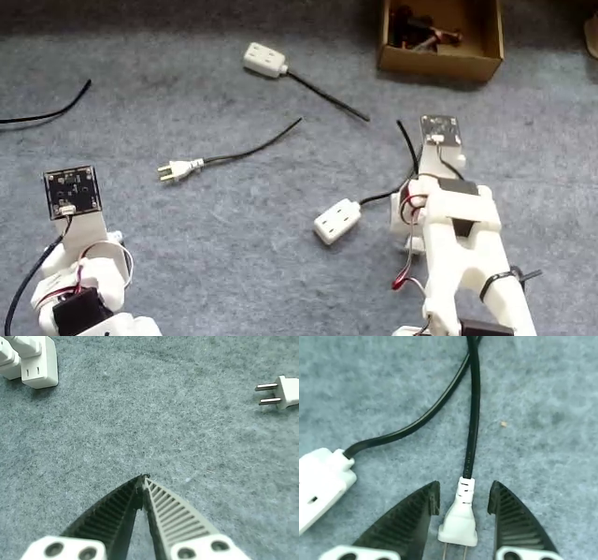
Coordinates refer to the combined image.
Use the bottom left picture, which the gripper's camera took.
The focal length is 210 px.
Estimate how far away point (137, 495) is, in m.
0.123
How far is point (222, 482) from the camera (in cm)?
16.0
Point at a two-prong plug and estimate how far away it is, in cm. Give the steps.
Position in the image: (280, 391)
Opposite edges: (277, 378), (277, 407)
Apparent size = 407 - 378 = 29 px
Physical size ≈ 2.1 cm
Distance from the camera = focal length * physical size / apparent size = 210 * 2.1 / 29 = 15.2 cm
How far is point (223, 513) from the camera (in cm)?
15.5
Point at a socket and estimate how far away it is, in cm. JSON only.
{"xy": [40, 366], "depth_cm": 20.2}
